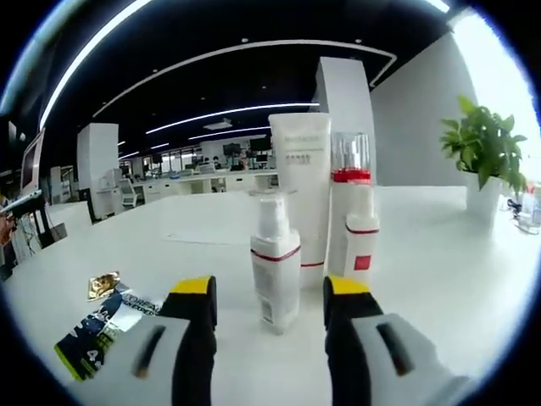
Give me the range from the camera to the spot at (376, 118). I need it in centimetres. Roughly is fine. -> It's 280 cm away.
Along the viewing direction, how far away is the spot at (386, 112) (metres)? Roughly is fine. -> Close to 2.40 m.
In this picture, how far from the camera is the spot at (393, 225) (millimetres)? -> 331 mm, roughly.
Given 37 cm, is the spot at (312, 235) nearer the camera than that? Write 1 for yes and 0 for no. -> 1
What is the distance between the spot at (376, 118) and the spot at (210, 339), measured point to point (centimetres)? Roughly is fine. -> About 389 cm apart.
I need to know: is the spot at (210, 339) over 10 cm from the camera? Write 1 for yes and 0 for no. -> 0
